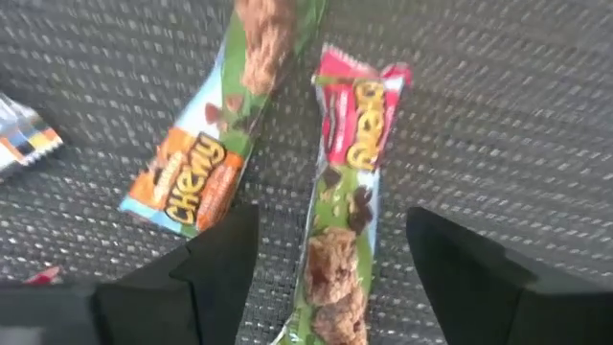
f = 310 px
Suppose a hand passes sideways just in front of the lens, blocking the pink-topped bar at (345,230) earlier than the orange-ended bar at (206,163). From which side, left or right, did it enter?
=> right
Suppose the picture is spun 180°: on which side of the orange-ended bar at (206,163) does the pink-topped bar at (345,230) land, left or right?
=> left
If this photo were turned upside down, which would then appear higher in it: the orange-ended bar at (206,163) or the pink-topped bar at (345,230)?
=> the pink-topped bar
